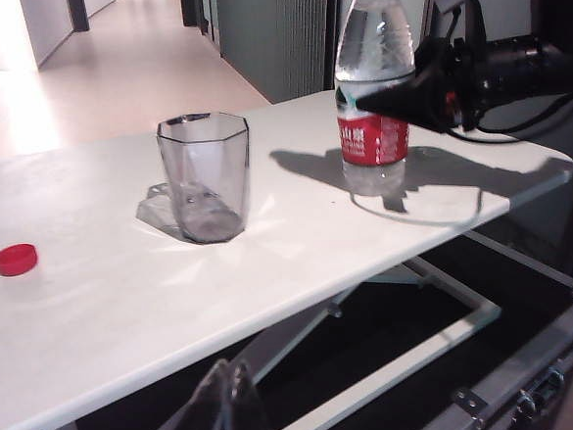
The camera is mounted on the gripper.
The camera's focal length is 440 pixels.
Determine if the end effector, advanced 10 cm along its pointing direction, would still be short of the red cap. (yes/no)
Yes
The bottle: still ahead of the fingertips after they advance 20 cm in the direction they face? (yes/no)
Yes
